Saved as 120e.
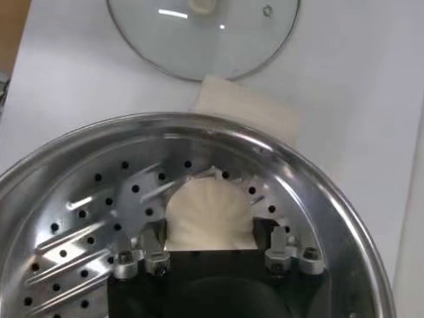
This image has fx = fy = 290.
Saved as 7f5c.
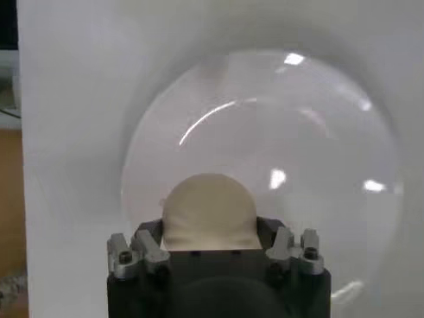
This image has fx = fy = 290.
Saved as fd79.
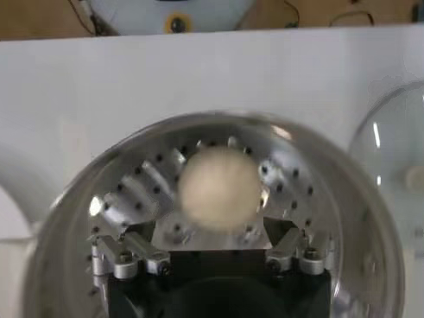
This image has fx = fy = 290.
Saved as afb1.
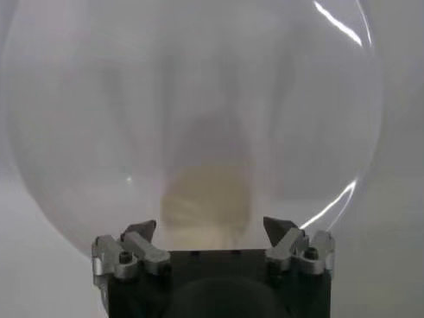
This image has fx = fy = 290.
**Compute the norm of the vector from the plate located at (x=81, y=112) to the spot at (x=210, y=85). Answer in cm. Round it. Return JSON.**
{"result_cm": 11}

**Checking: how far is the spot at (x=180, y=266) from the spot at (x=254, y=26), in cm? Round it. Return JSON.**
{"result_cm": 21}

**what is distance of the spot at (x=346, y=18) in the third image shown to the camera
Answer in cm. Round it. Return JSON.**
{"result_cm": 119}

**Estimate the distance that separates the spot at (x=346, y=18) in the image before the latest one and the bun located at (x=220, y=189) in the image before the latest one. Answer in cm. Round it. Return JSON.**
{"result_cm": 125}

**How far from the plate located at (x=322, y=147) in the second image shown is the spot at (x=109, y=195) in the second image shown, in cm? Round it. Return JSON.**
{"result_cm": 26}

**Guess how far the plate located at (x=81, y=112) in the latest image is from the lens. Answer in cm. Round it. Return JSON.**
{"result_cm": 23}

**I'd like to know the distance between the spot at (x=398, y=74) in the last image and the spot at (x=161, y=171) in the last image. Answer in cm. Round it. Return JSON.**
{"result_cm": 25}

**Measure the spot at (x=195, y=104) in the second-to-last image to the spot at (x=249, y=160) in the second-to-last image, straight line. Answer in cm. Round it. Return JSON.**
{"result_cm": 19}

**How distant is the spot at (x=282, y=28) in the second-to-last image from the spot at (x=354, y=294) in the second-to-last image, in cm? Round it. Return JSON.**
{"result_cm": 110}

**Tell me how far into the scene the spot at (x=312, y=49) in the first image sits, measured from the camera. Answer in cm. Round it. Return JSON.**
{"result_cm": 44}

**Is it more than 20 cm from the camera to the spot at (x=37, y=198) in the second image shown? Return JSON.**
{"result": true}

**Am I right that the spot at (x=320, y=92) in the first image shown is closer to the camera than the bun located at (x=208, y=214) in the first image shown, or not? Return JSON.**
{"result": false}

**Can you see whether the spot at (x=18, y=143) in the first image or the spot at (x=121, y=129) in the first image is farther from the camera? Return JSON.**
{"result": "spot at (x=18, y=143) in the first image"}

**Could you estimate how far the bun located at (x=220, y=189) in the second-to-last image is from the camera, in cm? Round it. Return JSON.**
{"result_cm": 24}

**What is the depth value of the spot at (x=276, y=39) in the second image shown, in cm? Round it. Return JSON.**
{"result_cm": 34}

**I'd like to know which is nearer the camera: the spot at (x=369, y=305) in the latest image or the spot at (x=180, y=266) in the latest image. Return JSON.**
{"result": "spot at (x=180, y=266) in the latest image"}

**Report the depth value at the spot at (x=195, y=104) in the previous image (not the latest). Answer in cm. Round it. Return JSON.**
{"result_cm": 42}

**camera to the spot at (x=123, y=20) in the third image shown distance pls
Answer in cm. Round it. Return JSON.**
{"result_cm": 88}

